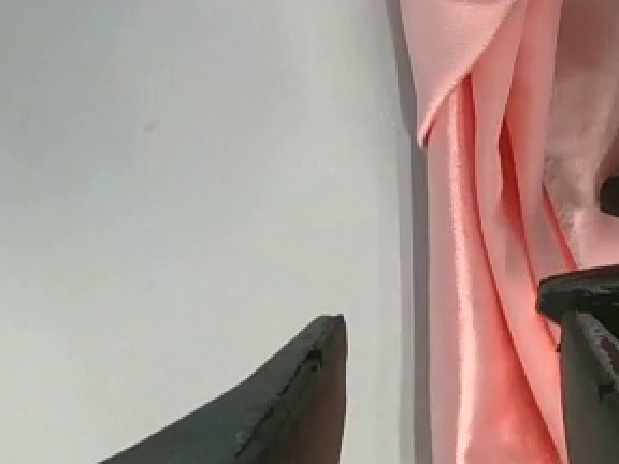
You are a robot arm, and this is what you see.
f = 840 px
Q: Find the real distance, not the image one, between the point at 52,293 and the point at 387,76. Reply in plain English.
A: A string stretched from the point at 52,293 to the point at 387,76 would measure 109mm.
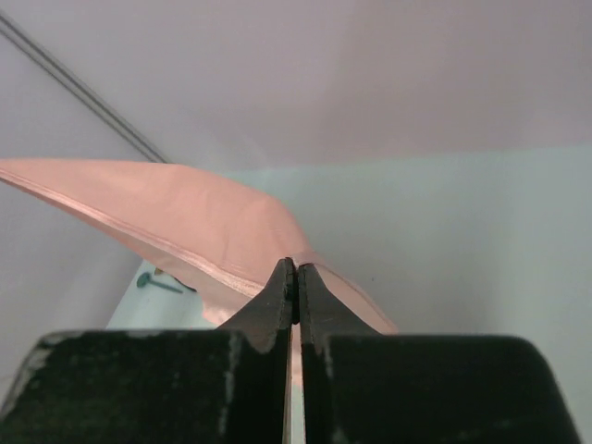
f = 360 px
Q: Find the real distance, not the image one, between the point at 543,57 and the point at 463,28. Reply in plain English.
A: A string stretched from the point at 543,57 to the point at 463,28 would measure 106mm.
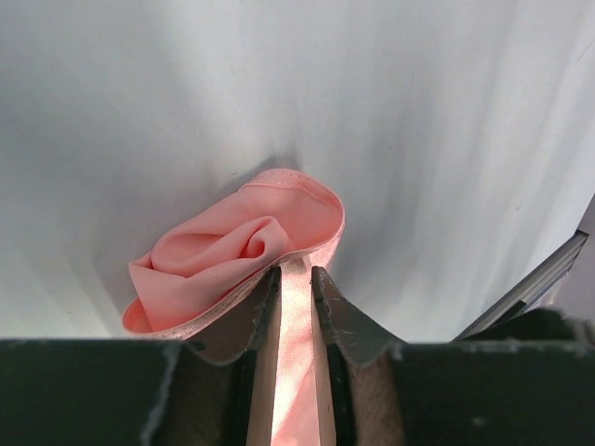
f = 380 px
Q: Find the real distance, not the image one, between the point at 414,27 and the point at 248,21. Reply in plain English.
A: A string stretched from the point at 414,27 to the point at 248,21 would measure 85mm.
